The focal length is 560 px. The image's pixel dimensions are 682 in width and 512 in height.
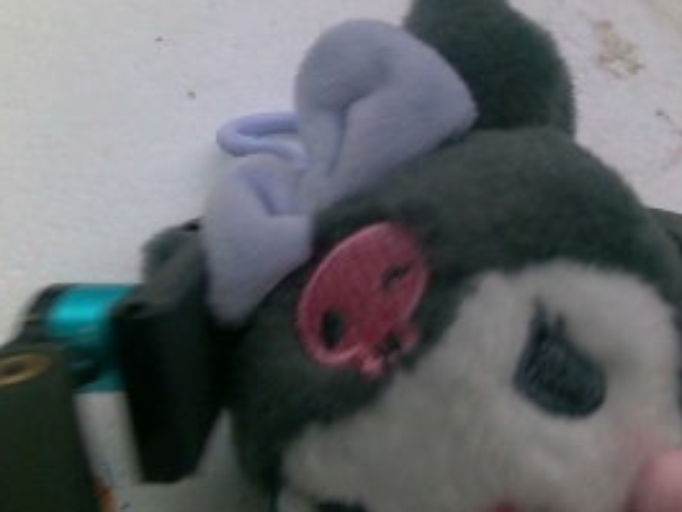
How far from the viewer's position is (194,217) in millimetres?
128

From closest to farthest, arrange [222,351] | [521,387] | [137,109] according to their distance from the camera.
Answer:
[521,387] → [222,351] → [137,109]

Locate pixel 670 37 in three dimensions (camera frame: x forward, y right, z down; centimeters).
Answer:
(15.1, 9.5, -6.3)

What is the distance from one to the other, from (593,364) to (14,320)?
110mm

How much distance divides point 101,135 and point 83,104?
0.44 inches

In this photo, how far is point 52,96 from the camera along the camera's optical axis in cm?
14.3

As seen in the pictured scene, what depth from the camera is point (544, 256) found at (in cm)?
6.4

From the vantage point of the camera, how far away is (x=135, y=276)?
0.12 meters

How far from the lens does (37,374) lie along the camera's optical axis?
0.215 feet

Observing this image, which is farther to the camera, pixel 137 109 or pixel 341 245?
pixel 137 109

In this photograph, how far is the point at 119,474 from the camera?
0.308ft

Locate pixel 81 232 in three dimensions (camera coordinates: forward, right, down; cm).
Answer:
(12.7, -5.6, -0.5)

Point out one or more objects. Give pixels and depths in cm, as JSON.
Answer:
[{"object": "plush toy", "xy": [490, 225], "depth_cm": 6.5}]

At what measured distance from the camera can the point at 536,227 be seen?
0.06 m

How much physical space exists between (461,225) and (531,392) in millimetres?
21

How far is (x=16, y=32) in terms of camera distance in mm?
152

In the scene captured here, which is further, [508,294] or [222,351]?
[222,351]

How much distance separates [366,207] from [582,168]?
0.03 m
